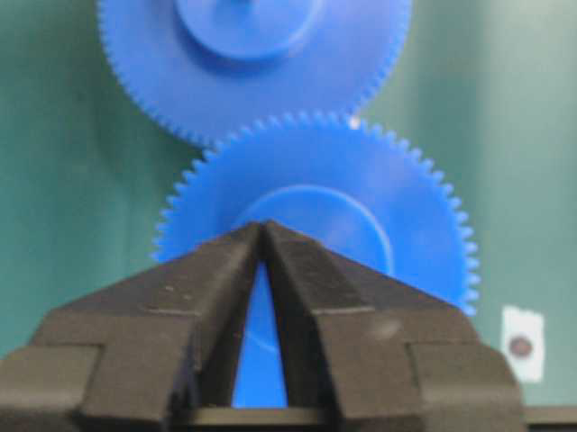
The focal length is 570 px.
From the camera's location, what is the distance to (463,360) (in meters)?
0.078

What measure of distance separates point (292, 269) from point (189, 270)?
0.020 metres

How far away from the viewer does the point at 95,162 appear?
244 millimetres

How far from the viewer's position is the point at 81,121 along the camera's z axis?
0.246m

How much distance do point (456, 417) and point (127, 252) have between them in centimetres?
18.9

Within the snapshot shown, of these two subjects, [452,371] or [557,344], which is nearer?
[452,371]

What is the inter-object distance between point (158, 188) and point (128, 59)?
2.94 inches

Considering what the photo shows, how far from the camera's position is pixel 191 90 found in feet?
0.571

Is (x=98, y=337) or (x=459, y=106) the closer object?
(x=98, y=337)

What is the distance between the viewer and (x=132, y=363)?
0.249 feet

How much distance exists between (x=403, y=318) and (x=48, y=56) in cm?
21.3

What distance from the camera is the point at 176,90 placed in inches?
6.86

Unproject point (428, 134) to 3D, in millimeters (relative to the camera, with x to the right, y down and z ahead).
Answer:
(63, -32, 238)

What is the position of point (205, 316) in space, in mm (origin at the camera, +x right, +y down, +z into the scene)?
(-11, 16, 88)

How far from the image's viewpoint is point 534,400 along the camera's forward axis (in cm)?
22.2

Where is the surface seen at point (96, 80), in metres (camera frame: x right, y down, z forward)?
(-0.078, -0.057, 0.246)

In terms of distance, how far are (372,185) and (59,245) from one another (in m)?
0.146

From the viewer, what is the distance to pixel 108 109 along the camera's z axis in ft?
0.804

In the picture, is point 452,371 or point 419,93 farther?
point 419,93

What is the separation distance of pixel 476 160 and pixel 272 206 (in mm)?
118

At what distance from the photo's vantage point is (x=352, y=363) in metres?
0.079
